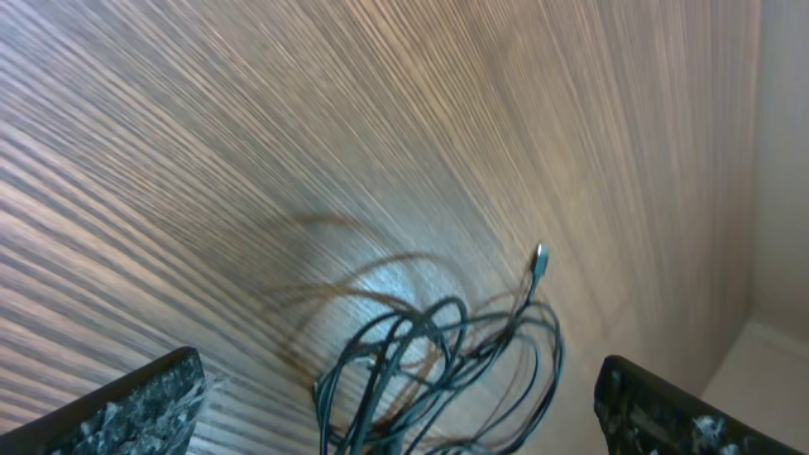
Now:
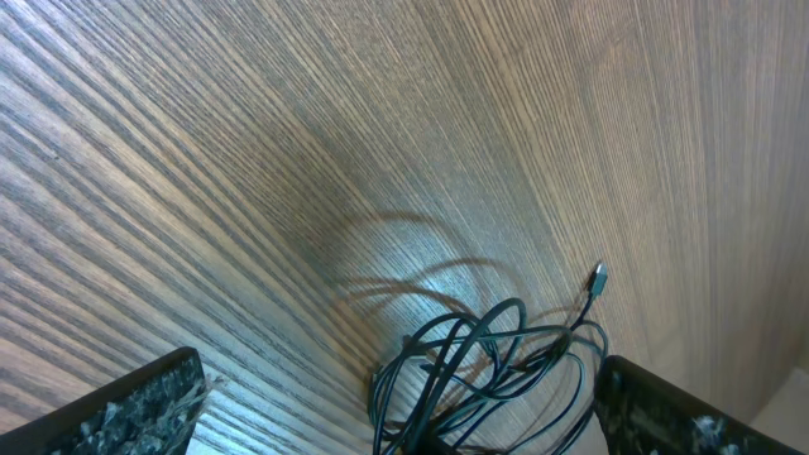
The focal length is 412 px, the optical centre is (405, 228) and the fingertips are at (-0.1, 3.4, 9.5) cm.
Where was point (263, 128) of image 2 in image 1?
[156, 147]
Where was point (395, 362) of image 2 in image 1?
[336, 366]
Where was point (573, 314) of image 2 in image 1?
[520, 296]
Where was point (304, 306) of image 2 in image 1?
[230, 322]
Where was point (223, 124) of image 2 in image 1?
[109, 147]
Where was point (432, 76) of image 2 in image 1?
[333, 78]
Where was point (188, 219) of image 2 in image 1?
[86, 248]
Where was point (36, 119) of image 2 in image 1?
out of view
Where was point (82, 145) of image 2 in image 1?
out of view
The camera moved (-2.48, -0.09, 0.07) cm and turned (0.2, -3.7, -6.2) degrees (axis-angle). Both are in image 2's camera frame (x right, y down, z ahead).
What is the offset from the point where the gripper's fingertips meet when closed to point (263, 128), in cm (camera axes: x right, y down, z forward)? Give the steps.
In image 1: (156, 147)
Lens distortion: small
Corrected for the turn = (156, 147) rotated by (-0.2, 3.7, 6.2) degrees = (201, 127)
Parallax in x = 201 - 263 = -62 px
Pixels from centre = 201 - 405 = -204 px
Depth = (focal length · move right - pixels from centre · move ahead) / parallax = (412 · (-2.48) - (-204) · 0.07) / (-62) = (-1021.76 - (-14.28)) / (-62) = -1007.48 / (-62) = 16.2 cm
Right of the camera = (x - centre x) · depth / focal length = (263 - 405) · 16.2 / 412 = -5.6 cm
Down from the camera = (y - centre y) · depth / focal length = (128 - 228) · 16.2 / 412 = -3.9 cm
From the fingertips = (right, down, depth) - fingertips = (-5.6, -3.9, 16.2) - (-0.1, 3.4, 9.5) = (-5.5, -7.3, 6.7) cm
If I closed now, would that point be between the fingertips? no
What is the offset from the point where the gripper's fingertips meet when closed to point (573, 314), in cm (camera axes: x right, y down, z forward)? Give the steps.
In image 1: (520, 296)
Lens distortion: small
Corrected for the turn = (520, 296) rotated by (-0.2, 3.7, 6.2) degrees = (541, 313)
Parallax in x = 541 - 573 = -32 px
Pixels from centre = 541 - 405 = 136 px
Depth = (focal length · move right - pixels from centre · move ahead) / parallax = (412 · (-2.48) - 136 · 0.07) / (-32) = (-1021.76 - 9.52) / (-32) = -1031.28 / (-32) = 32.2 cm
Right of the camera = (x - centre x) · depth / focal length = (573 - 405) · 32.2 / 412 = 13.1 cm
Down from the camera = (y - centre y) · depth / focal length = (314 - 228) · 32.2 / 412 = 6.7 cm
From the fingertips = (right, down, depth) - fingertips = (13.1, 6.7, 32.2) - (-0.1, 3.4, 9.5) = (13.2, 3.3, 22.7) cm
If I closed now, would that point be between the fingertips? no
